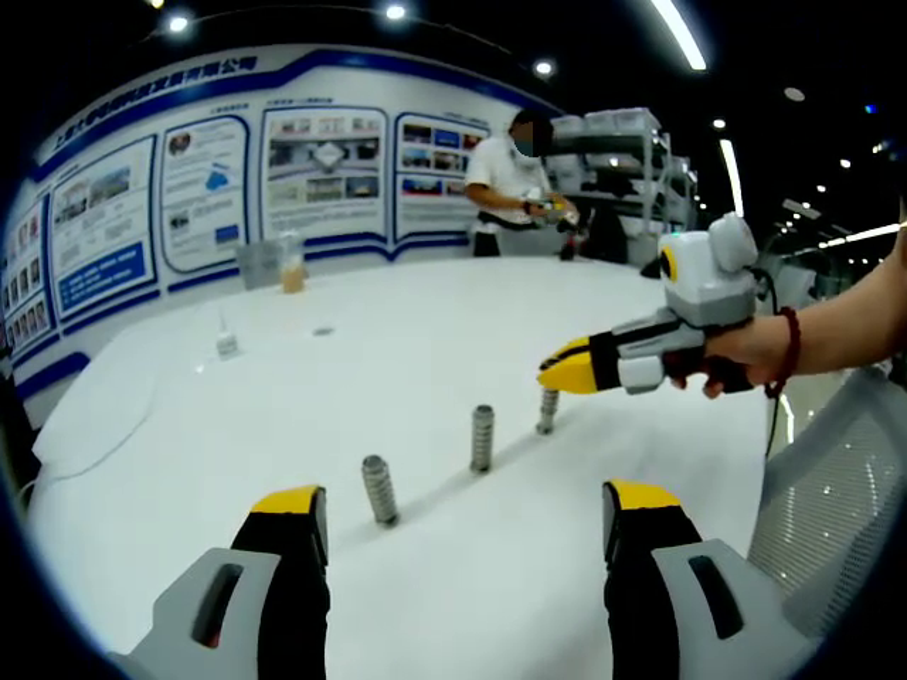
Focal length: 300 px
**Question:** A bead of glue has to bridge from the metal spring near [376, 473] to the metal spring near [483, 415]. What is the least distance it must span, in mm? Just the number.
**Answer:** 67

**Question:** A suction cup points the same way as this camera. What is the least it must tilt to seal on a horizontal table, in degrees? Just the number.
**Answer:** 67

